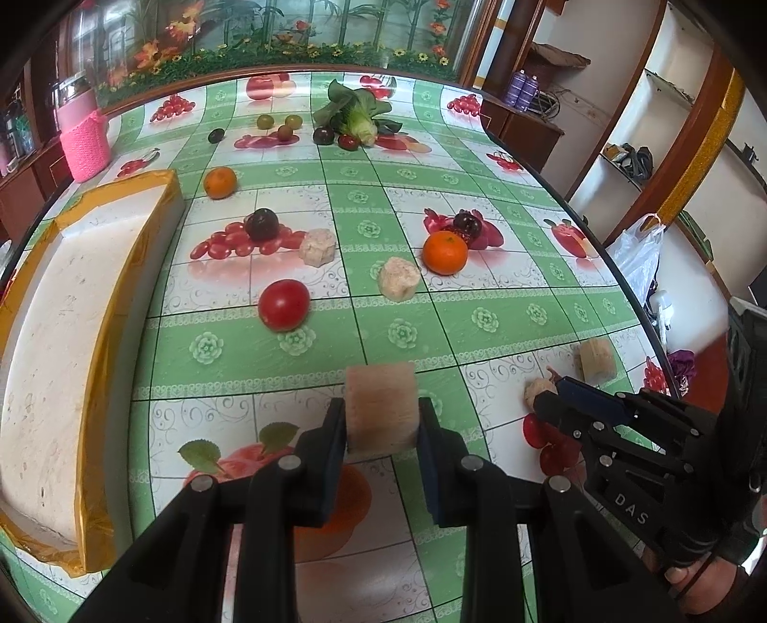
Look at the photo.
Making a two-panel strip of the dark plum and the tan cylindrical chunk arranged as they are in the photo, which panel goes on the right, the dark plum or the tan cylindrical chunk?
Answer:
The tan cylindrical chunk.
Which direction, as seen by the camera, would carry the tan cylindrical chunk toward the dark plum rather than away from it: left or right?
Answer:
Left.
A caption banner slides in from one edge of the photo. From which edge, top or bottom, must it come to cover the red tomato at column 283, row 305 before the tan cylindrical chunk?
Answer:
Top.
